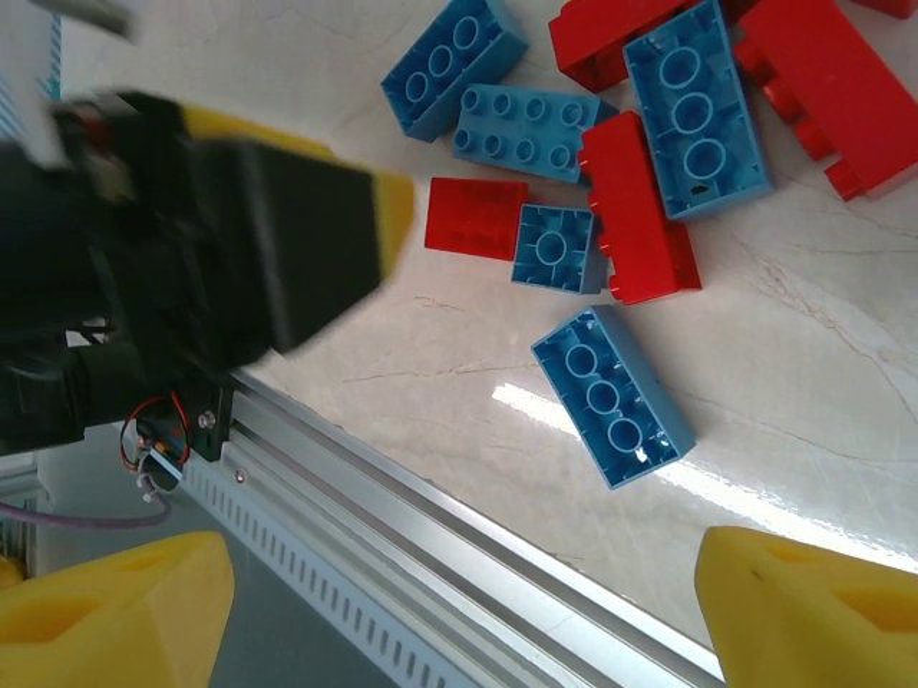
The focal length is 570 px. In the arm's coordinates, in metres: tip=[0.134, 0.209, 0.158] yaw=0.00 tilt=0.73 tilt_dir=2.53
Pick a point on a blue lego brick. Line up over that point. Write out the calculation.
Blue lego brick: pixel (633, 429)
Where the gripper would land: (685, 422)
Gap right in the picture ≈ -0.019 m
Gap up in the picture ≈ -0.005 m
Picture right, in the arm's axes = (cos(yaw), sin(yaw)) = (cos(0.00), sin(0.00)) = (1.000, 0.000)
Picture up, in the arm's axes = (-sin(yaw), cos(yaw)) = (0.000, 1.000)
Move = gap right × picture right + gap up × picture up = -0.019 × (1.000, 0.000) + (-0.005) × (0.000, 1.000) = (-0.019, -0.005) m
Goal = tip + move = (0.134, 0.209) + (-0.019, -0.005) = (0.115, 0.204) m
Length of the move = √((-0.019)² + (-0.005)²) = 0.01965 m
Lined up before the move (within 0.02 m)? 0.01965 < 0.02, so yes
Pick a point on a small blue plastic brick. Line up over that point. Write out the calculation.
Small blue plastic brick: pixel (521, 129)
Where the gripper would land: (685, 422)
Gap right in the picture ≈ -0.063 m
Gap up in the picture ≈ 0.113 m
Picture right, in the arm's axes = (cos(yaw), sin(yaw)) = (cos(0.00), sin(0.00)) = (1.000, 0.000)
Picture up, in the arm's axes = (-sin(yaw), cos(yaw)) = (0.000, 1.000)
Move = gap right × picture right + gap up × picture up = -0.063 × (1.000, 0.000) + 0.113 × (0.000, 1.000) = (-0.063, 0.113) m
Goal = tip + move = (0.134, 0.209) + (-0.063, 0.113) = (0.071, 0.322) m
Length of the move = √((-0.063)² + 0.113²) = 0.129 m
Lined up before the move (within 0.02 m)? 0.129 ≥ 0.02, so no
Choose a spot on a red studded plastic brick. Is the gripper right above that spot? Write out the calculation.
Red studded plastic brick: pixel (649, 247)
Where the gripper would land: (685, 422)
Gap right in the picture ≈ -0.008 m
Gap up in the picture ≈ 0.061 m
Picture right, in the arm's axes = (cos(yaw), sin(yaw)) = (cos(0.00), sin(0.00)) = (1.000, 0.000)
Picture up, in the arm's axes = (-sin(yaw), cos(yaw)) = (0.000, 1.000)
Move = gap right × picture right + gap up × picture up = -0.008 × (1.000, 0.000) + 0.061 × (0.000, 1.000) = (-0.008, 0.061) m
Goal = tip + move = (0.134, 0.209) + (-0.008, 0.061) = (0.126, 0.270) m
Length of the move = √((-0.008)² + 0.061²) = 0.062 m
Lined up (within 0.02 m)? 0.062 ≥ 0.02, so no
